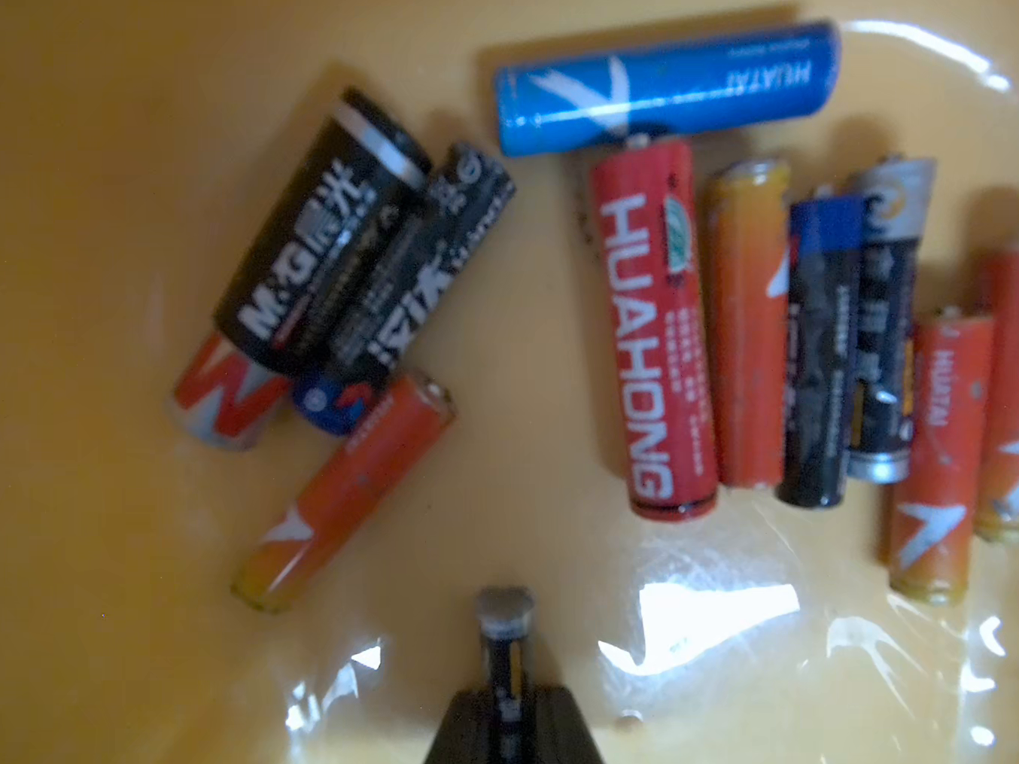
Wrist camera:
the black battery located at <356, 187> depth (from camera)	6.5 cm
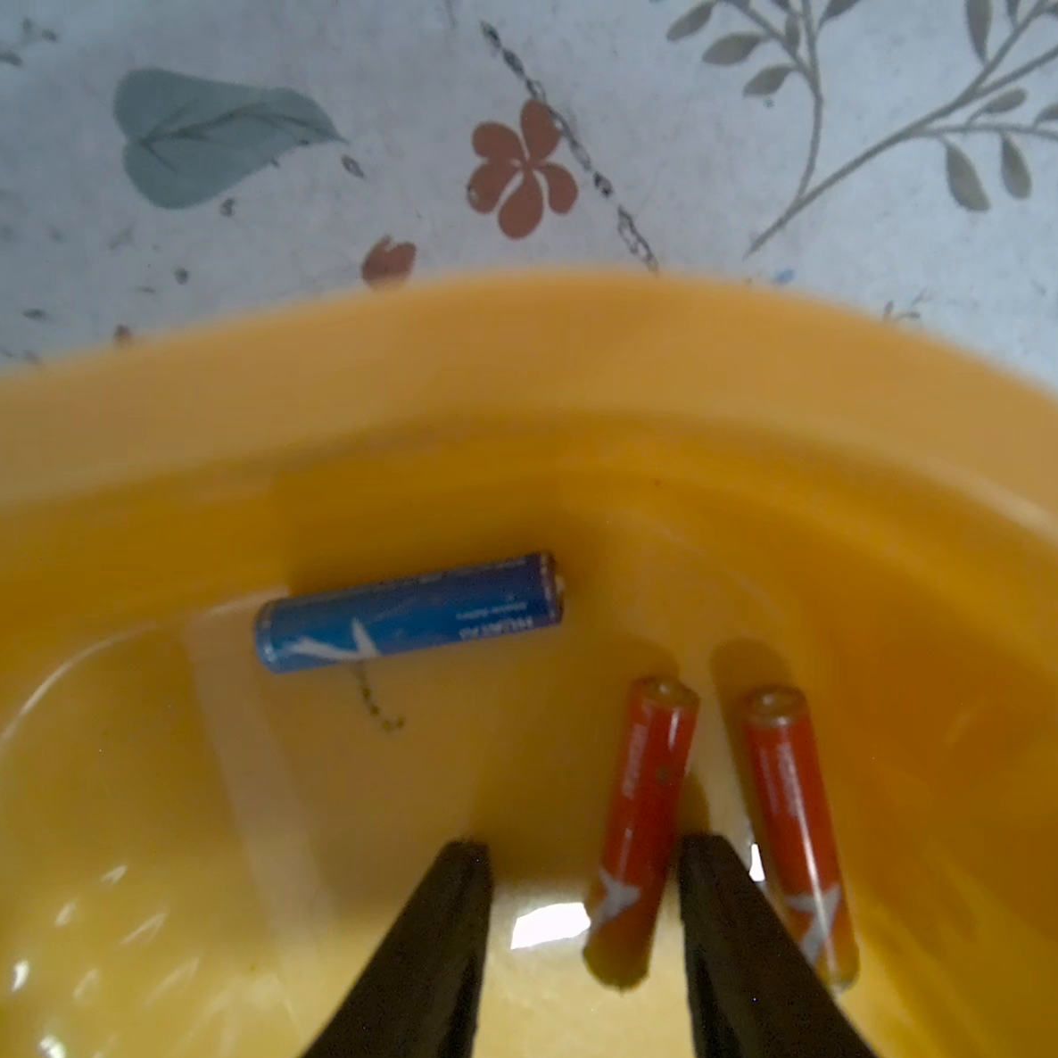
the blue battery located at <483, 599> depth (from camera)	8.1 cm
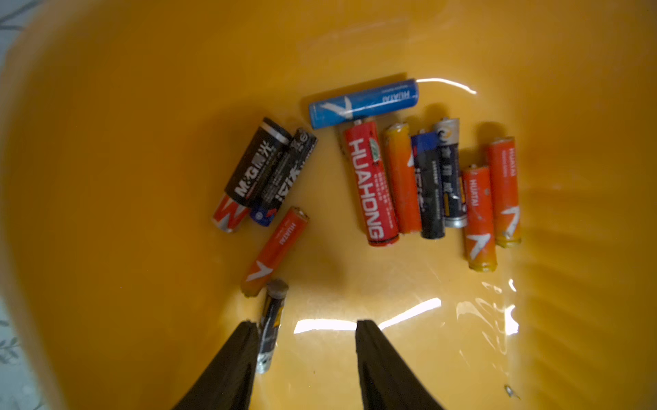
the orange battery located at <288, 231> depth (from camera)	9.2 cm
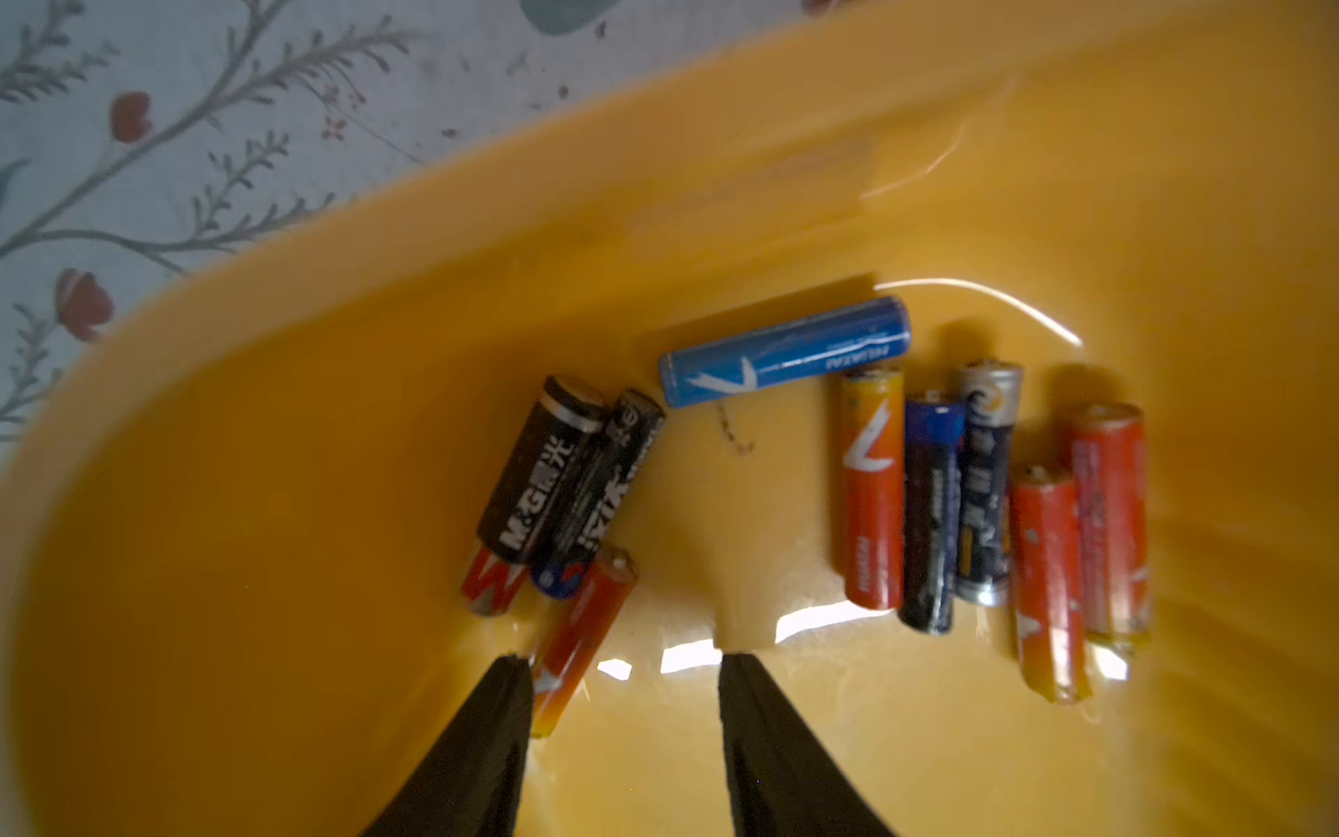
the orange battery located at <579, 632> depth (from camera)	9.4 cm
